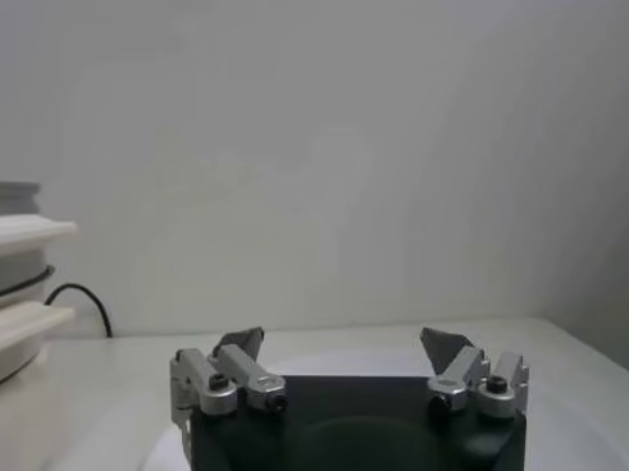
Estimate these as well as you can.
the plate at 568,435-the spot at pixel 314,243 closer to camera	The plate at 568,435
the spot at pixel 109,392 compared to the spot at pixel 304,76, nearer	The spot at pixel 109,392
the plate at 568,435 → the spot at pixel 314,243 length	376 mm
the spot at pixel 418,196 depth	585 mm
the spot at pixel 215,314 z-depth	615 mm
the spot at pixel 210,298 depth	611 mm
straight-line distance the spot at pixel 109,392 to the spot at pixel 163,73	405 mm
